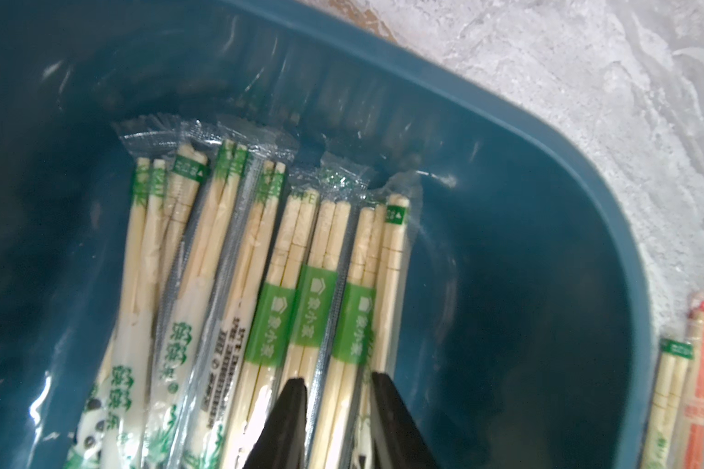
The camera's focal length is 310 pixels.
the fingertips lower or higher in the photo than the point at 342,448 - higher
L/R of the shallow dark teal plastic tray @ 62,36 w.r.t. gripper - left
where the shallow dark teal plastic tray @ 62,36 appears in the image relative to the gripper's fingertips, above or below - above
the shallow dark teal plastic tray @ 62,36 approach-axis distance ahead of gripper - 0.8 cm
